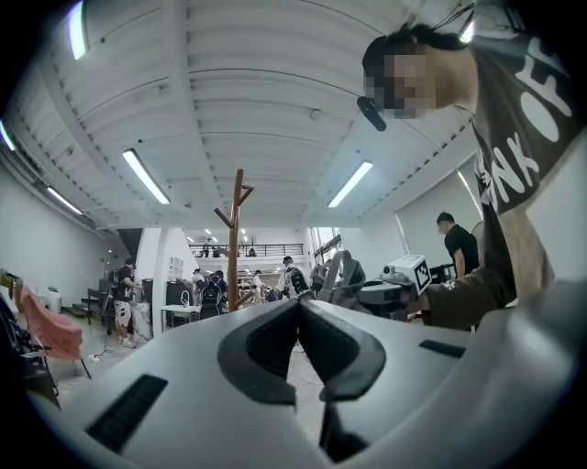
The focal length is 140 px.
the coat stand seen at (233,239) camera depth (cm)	50
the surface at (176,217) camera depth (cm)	287
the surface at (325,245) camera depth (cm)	490
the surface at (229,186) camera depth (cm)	233
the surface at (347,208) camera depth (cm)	362
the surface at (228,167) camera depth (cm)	193
